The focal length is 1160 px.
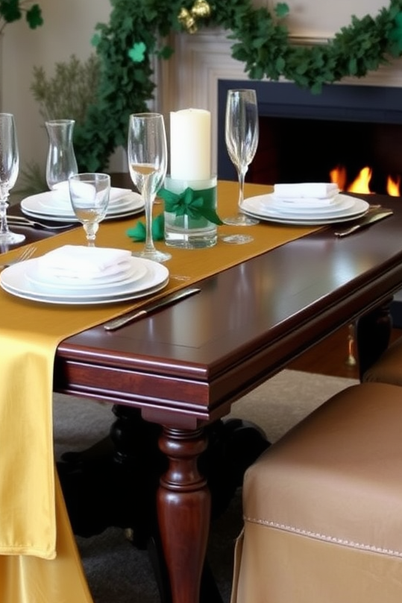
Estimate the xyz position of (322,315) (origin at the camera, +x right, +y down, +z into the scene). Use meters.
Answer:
(0.21, 0.02, 2.04)

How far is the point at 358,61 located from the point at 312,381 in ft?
3.61

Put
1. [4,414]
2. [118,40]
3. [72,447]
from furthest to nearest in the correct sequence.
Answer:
[118,40], [72,447], [4,414]

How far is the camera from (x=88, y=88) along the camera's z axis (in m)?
5.13

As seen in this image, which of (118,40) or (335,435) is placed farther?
(118,40)

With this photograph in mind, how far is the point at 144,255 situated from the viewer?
7.58 ft

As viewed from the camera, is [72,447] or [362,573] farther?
[72,447]

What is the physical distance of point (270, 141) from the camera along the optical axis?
4677 mm

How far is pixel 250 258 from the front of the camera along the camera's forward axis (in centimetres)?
232

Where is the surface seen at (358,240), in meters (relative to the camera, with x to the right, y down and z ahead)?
(0.34, -0.13, 2.48)

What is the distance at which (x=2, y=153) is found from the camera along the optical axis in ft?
7.72

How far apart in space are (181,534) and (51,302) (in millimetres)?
449

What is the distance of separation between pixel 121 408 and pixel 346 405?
0.61m

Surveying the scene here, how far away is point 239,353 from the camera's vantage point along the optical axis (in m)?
1.79

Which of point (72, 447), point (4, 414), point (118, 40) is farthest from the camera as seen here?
point (118, 40)

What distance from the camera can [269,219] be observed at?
2.61m

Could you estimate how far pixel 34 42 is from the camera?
5.35 meters

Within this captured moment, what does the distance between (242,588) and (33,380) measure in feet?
1.87

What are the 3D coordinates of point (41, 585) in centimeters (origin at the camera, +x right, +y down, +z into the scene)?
(-28, 49, 205)

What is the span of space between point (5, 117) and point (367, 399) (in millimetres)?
924

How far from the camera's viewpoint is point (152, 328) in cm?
190

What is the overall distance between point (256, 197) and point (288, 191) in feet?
0.31
